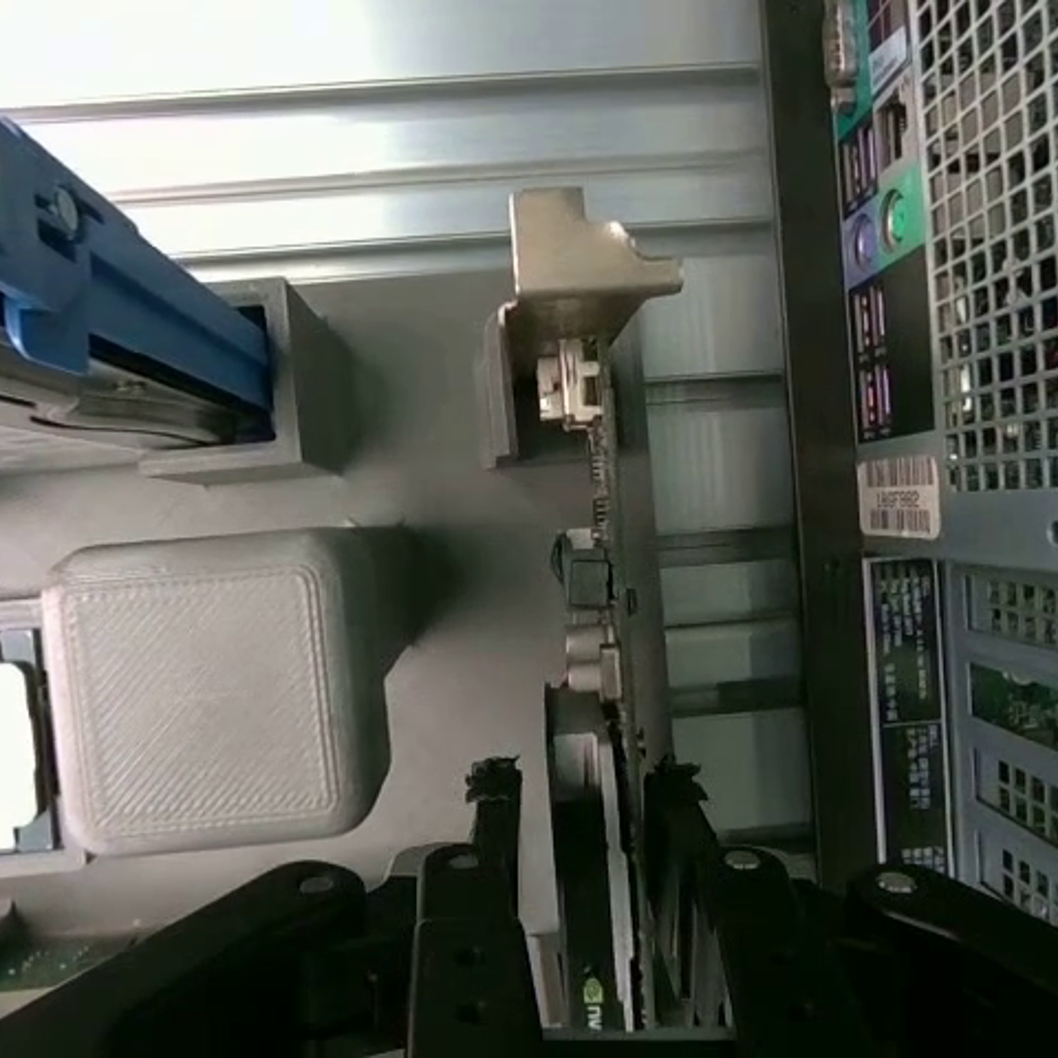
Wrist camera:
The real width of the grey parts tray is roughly 3.0 cm.
